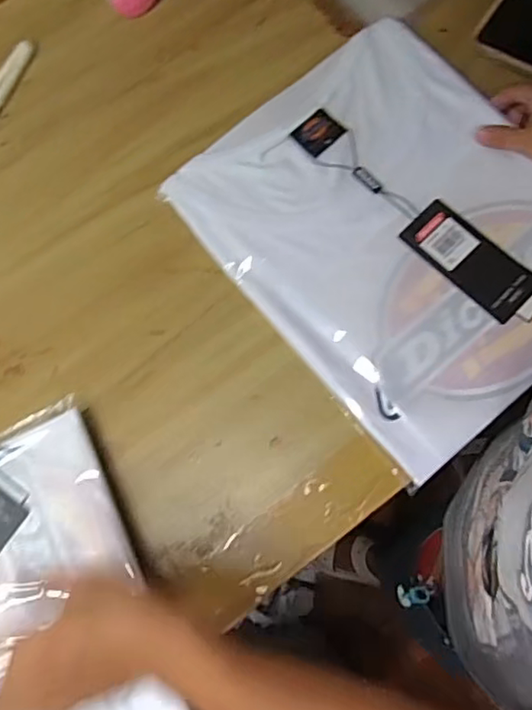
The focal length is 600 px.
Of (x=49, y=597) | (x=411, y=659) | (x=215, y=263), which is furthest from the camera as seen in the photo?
(x=411, y=659)

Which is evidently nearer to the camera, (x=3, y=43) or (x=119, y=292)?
(x=119, y=292)

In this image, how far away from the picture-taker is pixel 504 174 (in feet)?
1.568

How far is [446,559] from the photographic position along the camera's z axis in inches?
19.46

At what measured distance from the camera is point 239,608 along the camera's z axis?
44.5 cm

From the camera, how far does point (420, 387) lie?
448mm

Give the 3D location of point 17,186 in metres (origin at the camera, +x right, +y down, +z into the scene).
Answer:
(-0.228, -0.156, 0.564)

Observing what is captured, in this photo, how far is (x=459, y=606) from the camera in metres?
0.462

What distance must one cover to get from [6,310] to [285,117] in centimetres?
29.1

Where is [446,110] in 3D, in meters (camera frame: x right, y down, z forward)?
(0.154, -0.208, 0.492)

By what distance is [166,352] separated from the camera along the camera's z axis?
50.2cm

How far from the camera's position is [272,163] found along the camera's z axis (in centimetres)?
50.4

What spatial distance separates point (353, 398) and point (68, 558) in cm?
23.4

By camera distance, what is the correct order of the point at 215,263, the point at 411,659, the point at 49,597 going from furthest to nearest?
the point at 411,659
the point at 215,263
the point at 49,597

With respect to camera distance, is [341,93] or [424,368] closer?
[424,368]

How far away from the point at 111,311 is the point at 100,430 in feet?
0.329

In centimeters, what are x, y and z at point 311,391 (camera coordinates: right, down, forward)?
(3.6, 2.8, 47.9)

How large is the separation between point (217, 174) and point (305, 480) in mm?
262

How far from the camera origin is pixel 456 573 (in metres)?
0.469

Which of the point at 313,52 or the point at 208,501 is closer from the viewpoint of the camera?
the point at 208,501

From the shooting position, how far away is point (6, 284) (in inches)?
21.28

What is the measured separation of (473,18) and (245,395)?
1.305 ft

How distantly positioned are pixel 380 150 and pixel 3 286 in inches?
13.65
